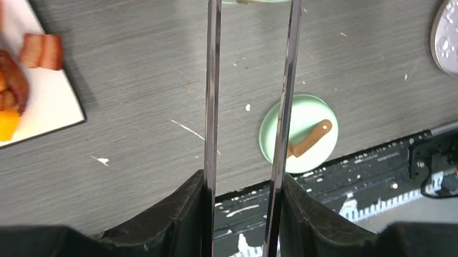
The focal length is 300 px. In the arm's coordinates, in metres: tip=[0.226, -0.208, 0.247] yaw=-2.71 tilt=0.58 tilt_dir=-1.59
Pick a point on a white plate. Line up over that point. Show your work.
White plate: at (54, 109)
Going straight down, the gripper lands at: (190, 89)
Gap right in the image ≈ -0.143 m
Gap up in the image ≈ -0.010 m
Image right, in the arm's axes = (cos(yaw), sin(yaw)) = (cos(-2.71), sin(-2.71)) = (-0.908, -0.418)
Image up, in the arm's axes = (-sin(yaw), cos(yaw)) = (0.418, -0.908)
Move = gap right × image right + gap up × image up = -0.143 × (-0.908, -0.418) + (-0.010) × (0.418, -0.908) = (0.126, 0.069) m
Target = tip + move = (0.226, -0.208) + (0.126, 0.069) = (0.352, -0.139) m
Distance to move = √(0.126² + 0.069²) = 0.144 m
Lined up already (within 0.02 m)? 0.144 ≥ 0.02, so no
